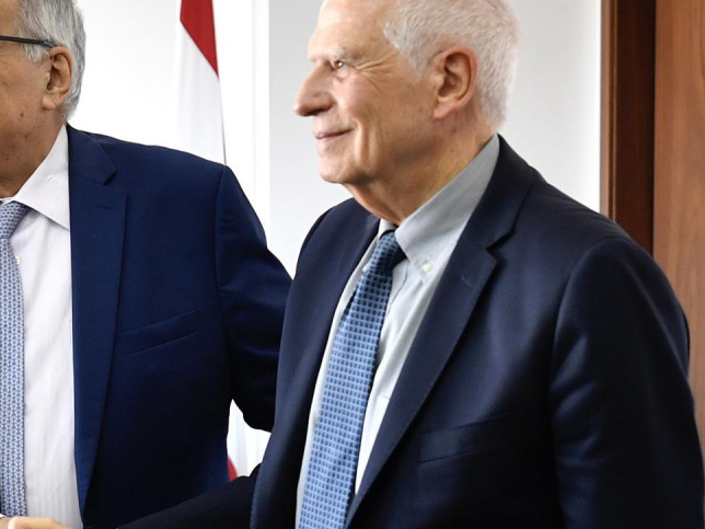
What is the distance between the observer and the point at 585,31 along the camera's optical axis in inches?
176

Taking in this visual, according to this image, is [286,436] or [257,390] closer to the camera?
[286,436]

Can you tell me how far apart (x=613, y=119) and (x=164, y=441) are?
2.94 meters

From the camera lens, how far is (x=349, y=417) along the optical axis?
142cm

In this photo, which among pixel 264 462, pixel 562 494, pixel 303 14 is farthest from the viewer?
pixel 303 14

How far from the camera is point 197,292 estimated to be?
5.81 ft

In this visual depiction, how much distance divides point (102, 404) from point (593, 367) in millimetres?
697

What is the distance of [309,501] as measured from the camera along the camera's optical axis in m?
1.46

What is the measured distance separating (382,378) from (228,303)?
0.43 metres

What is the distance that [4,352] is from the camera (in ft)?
5.55

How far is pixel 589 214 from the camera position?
4.56 feet

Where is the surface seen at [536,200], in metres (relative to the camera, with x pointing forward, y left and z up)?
(1.42, -0.20, 0.07)

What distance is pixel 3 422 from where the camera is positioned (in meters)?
1.67

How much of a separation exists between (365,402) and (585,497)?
270 millimetres

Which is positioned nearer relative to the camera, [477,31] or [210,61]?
[477,31]

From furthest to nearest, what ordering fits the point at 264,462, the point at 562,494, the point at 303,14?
the point at 303,14 → the point at 264,462 → the point at 562,494

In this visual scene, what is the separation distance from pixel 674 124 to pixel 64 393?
2.92 meters

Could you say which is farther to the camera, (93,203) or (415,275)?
(93,203)

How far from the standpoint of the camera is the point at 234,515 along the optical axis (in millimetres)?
1680

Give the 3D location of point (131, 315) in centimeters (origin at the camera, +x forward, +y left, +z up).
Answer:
(172, 30, -7)

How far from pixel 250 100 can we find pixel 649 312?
3.37 meters

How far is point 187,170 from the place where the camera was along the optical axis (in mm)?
1853

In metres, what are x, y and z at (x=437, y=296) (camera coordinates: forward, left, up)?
(1.38, -0.09, -0.03)
